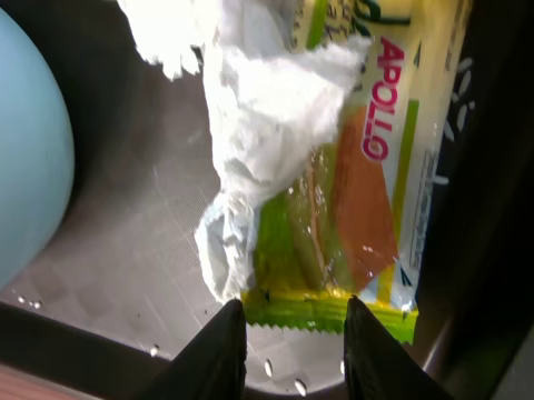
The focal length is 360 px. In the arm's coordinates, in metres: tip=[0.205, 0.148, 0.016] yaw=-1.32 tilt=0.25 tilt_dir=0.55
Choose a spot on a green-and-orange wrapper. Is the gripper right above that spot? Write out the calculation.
Green-and-orange wrapper: pixel (349, 190)
Spot straight below the gripper: (292, 315)
Error right in the picture: about 0.015 m
Error up in the picture: about 0.035 m
Picture right, in the arm's axes = (cos(yaw), sin(yaw)) = (cos(-1.32), sin(-1.32)) = (0.248, -0.969)
Picture up, in the arm's axes = (-sin(yaw), cos(yaw)) = (0.969, 0.248)
Move = error right * picture right + error up * picture up = 0.015 * (0.248, -0.969) + 0.035 * (0.969, 0.248) = (0.038, -0.006) m
Target = tip + move = (0.205, 0.148) + (0.038, -0.006) = (0.243, 0.142) m
Distance to move = sqrt(0.038^2 + (-0.006)^2) = 0.038 m
Lined up (within 0.02 m)? 0.038 >= 0.02, so no
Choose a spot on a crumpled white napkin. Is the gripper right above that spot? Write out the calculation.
Crumpled white napkin: pixel (260, 111)
Spot straight below the gripper: (292, 315)
Error right in the picture: about -0.007 m
Error up in the picture: about 0.056 m
Picture right, in the arm's axes = (cos(yaw), sin(yaw)) = (cos(-1.32), sin(-1.32)) = (0.248, -0.969)
Picture up, in the arm's axes = (-sin(yaw), cos(yaw)) = (0.969, 0.248)
Move = error right * picture right + error up * picture up = -0.007 * (0.248, -0.969) + 0.056 * (0.969, 0.248) = (0.053, 0.021) m
Target = tip + move = (0.205, 0.148) + (0.053, 0.021) = (0.258, 0.169) m
Distance to move = sqrt(0.053^2 + 0.021^2) = 0.057 m
Lined up (within 0.02 m)? 0.057 >= 0.02, so no
